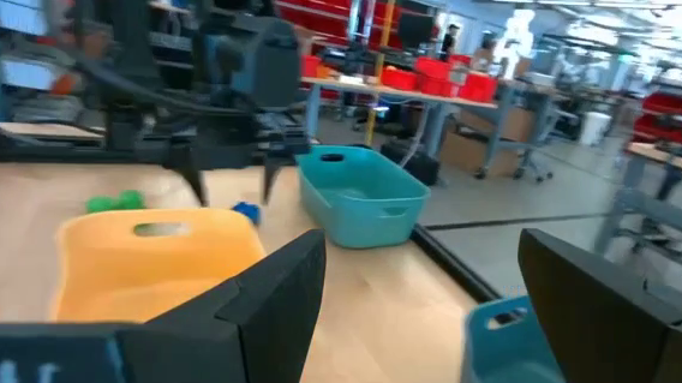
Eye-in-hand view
Along the tool's pointing axis, how far past the tip is the yellow bin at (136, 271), in centimeters?
About 18.8 centimeters.
What translation, sideways and vertical only, points the jaws at the yellow bin, in centimeters?
Left by 22.8 centimeters; down by 13.9 centimeters.
